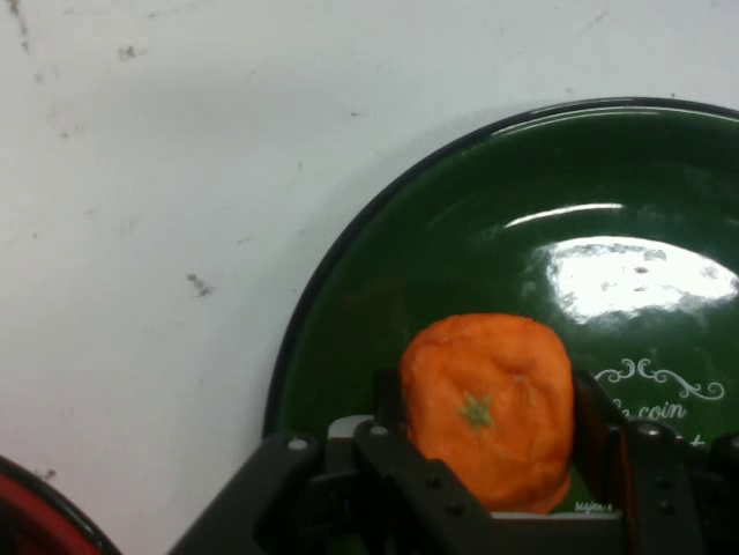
### In this picture, how far from the camera is point (x=594, y=69)?
[a] 51.3cm
[b] 25.6cm
[b]

### please estimate depth for point (x=455, y=238)
[a] 45.3cm
[b] 22.9cm
[c] 89.5cm
[b]

### How far away does point (x=352, y=134) sit from the point where this was shot?
[a] 13.3cm
[b] 25.5cm
[b]

### From where this photo was taken, how far away is point (x=296, y=30)?
[a] 26.7cm
[b] 16.2cm
[a]

### Estimate the distance from the camera to point (x=65, y=154).
[a] 13.1cm
[b] 51.2cm
[c] 25.9cm
[c]

### What distance separates point (x=147, y=379) from the camera?
[a] 23.6cm
[b] 46.9cm
[c] 93.4cm
[d] 11.8cm
[a]

### What is the distance between the camera and point (x=25, y=421)?
[a] 65.8cm
[b] 23.4cm
[c] 14.0cm
[d] 39.3cm
[b]

